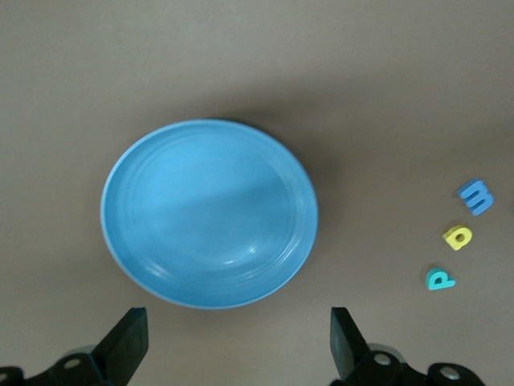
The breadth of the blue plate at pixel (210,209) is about 194 millimeters.
